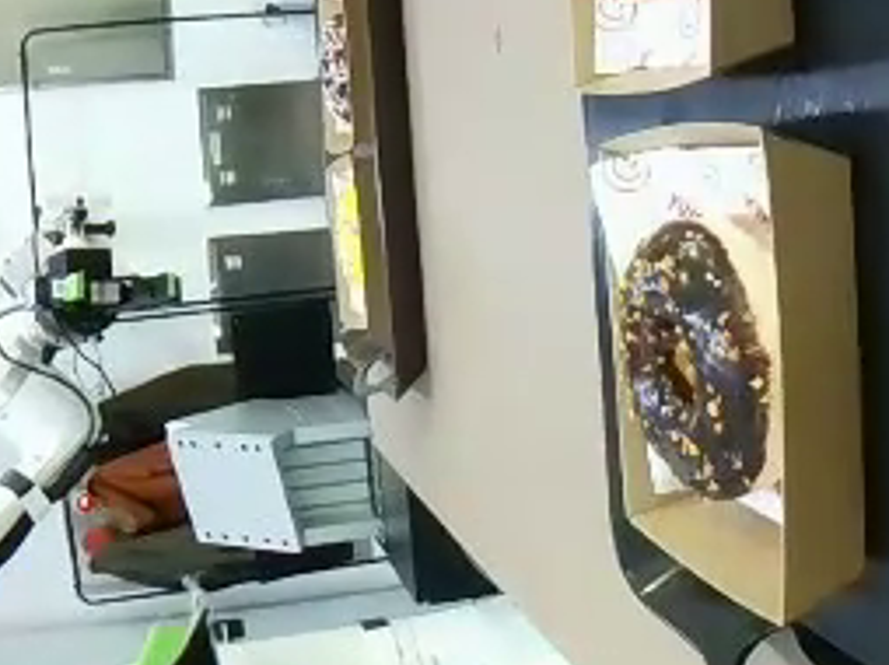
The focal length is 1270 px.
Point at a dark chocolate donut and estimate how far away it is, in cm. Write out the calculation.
Pixel: (694, 358)
Edges: (666, 226), (727, 499)
Size in the image = sqrt((727 - 666)^2 + (499 - 226)^2) = 280 px
Actual size: about 9.1 cm
Distance from the camera = focal length * actual size / size in the image = 1270 * 9.1 / 280 = 41.3 cm
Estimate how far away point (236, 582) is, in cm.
428.7
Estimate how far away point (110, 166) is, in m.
4.332
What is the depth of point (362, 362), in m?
1.156
